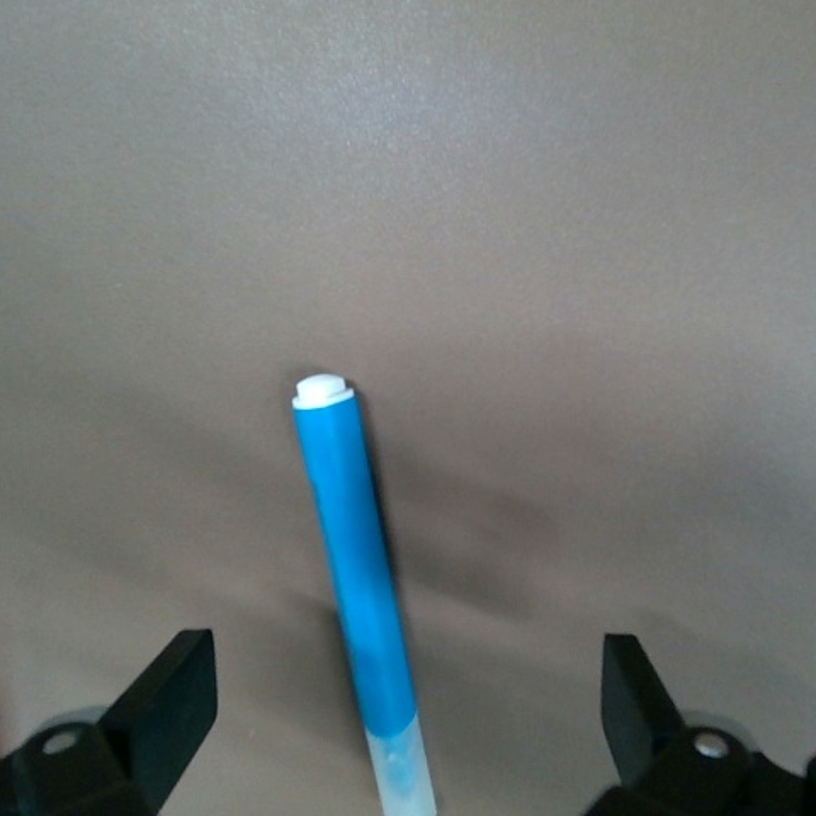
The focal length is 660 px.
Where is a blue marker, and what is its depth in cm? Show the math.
Position in the image: (325, 407)
Endpoints: (339, 602), (394, 591)
Size in the image = sqrt((394 - 339)^2 + (602 - 591)^2) = 56 px
Physical size ≈ 1.4 cm
Distance from the camera = focal length * physical size / size in the image = 660 * 1.4 / 56 = 16.5 cm
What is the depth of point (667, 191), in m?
0.149
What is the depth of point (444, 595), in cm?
17.6
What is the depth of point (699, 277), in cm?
15.2
